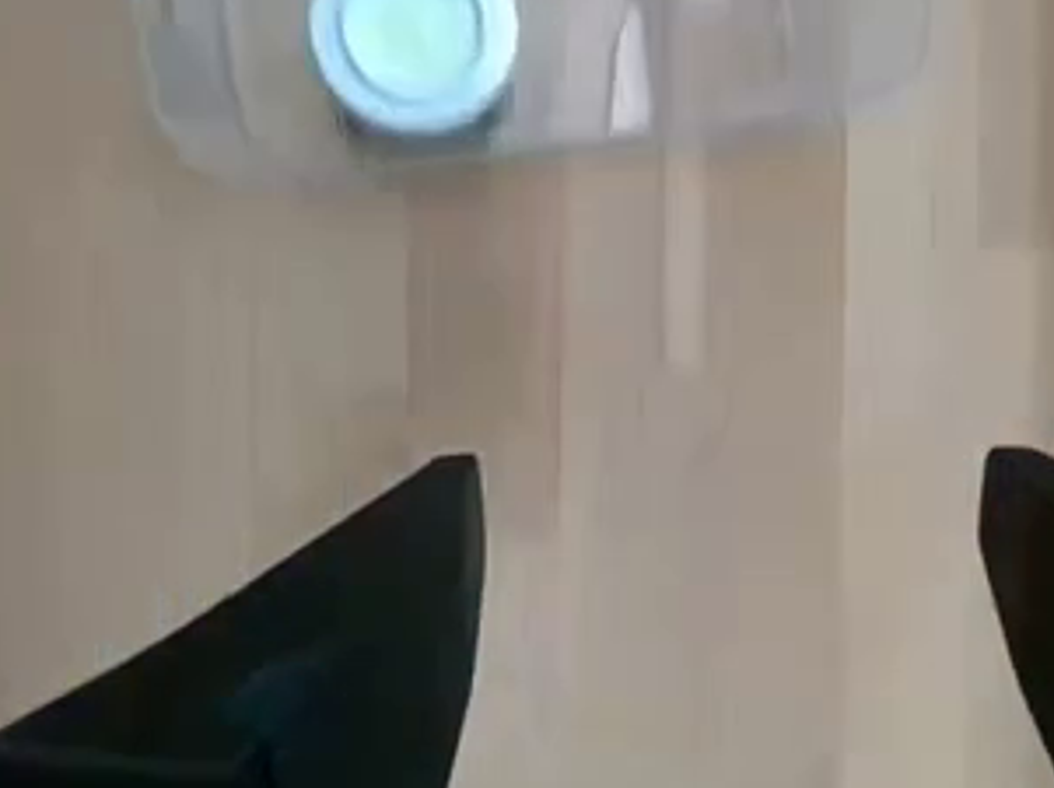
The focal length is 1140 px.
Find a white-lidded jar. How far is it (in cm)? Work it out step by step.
Position in the image: (414, 29)
Opposite edges: (306, 28), (516, 28)
Apparent size = 516 - 306 = 210 px
Physical size ≈ 4.6 cm
Distance from the camera = focal length * physical size / apparent size = 1140 * 4.6 / 210 = 25.0 cm
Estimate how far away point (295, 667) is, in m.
0.066
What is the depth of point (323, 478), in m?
0.354
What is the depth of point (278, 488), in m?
0.352
